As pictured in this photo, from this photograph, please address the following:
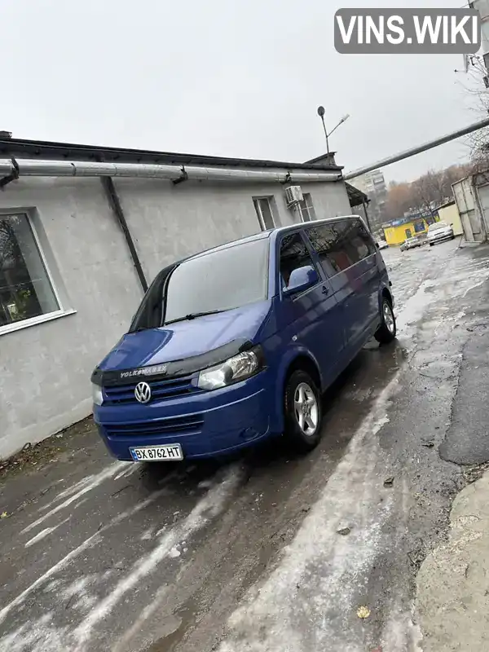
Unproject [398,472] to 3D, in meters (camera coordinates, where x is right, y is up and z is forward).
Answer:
(1.15, -1.10, 3.42)

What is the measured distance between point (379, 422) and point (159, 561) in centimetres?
235

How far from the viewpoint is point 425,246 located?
111ft

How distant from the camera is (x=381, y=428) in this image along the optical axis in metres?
4.21

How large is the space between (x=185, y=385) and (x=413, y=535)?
1815 mm

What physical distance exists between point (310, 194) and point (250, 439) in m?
14.6

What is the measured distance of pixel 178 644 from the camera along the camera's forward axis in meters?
2.35

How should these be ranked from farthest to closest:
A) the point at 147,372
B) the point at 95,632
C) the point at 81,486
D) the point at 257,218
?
the point at 257,218 → the point at 81,486 → the point at 147,372 → the point at 95,632

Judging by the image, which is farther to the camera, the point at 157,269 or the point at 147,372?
the point at 157,269

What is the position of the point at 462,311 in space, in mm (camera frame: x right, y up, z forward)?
(3772, 247, 7898)

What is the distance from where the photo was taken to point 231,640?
2.28 m

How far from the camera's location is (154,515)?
3.68 meters

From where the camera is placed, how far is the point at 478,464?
10.7ft

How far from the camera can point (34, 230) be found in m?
6.96

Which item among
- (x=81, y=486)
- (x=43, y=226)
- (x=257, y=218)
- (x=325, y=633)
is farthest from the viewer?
(x=257, y=218)

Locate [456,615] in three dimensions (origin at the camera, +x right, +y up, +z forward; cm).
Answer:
(97, -133, 209)

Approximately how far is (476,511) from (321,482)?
112 centimetres

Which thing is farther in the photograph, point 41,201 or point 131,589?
point 41,201

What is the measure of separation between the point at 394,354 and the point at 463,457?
306 cm

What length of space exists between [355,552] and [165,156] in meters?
8.66

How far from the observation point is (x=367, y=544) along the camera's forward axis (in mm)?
2709

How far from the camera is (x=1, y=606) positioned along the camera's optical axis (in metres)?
3.05
